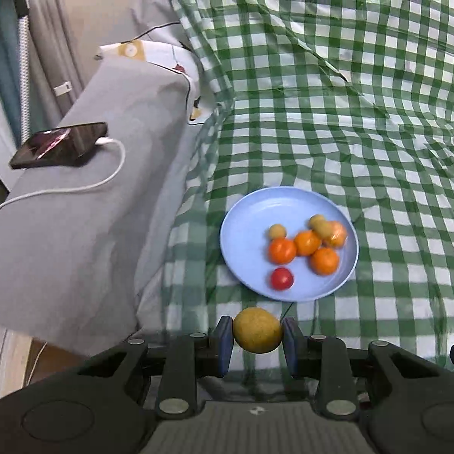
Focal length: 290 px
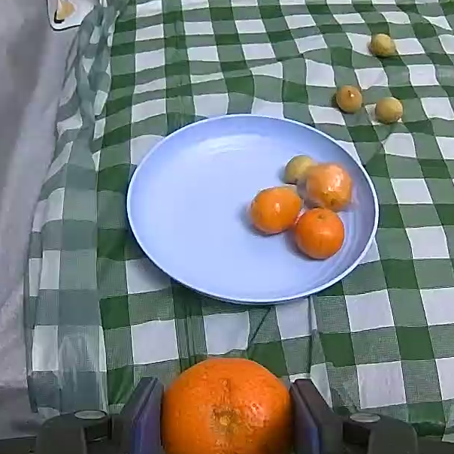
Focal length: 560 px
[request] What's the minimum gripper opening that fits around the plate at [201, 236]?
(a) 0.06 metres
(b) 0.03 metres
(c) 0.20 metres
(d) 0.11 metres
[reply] (c)
